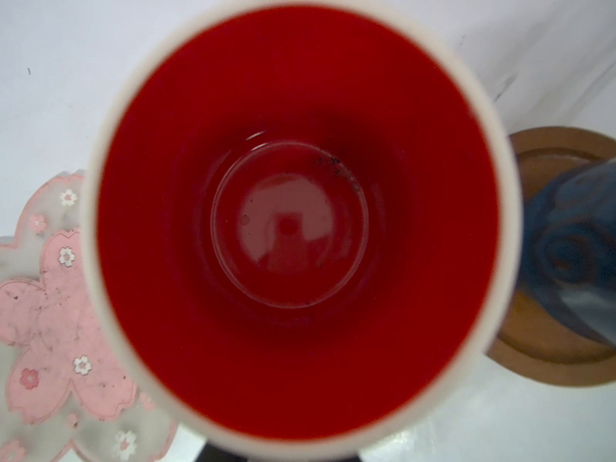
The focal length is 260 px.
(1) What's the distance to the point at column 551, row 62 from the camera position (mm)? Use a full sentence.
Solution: The range from the camera to the point at column 551, row 62 is 147 mm.
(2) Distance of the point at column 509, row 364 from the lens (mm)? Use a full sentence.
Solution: The point at column 509, row 364 sits 134 mm from the camera.
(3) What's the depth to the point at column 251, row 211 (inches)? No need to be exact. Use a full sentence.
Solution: The estimated depth of the point at column 251, row 211 from the camera is 5 in.
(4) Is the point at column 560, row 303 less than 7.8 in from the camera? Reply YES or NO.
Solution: YES
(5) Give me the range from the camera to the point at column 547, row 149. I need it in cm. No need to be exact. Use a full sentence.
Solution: The camera sees the point at column 547, row 149 at a depth of 13 cm.
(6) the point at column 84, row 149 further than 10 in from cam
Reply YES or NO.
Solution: NO
